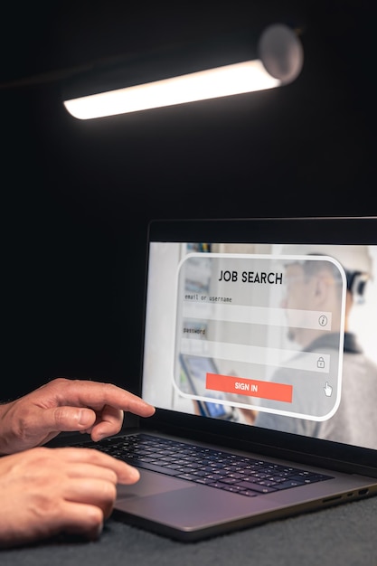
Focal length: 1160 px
the laptop keyboard at (207, 465) long side	0.27m.
the laptop keyboard at (207, 465) distance from lens	1.25m.
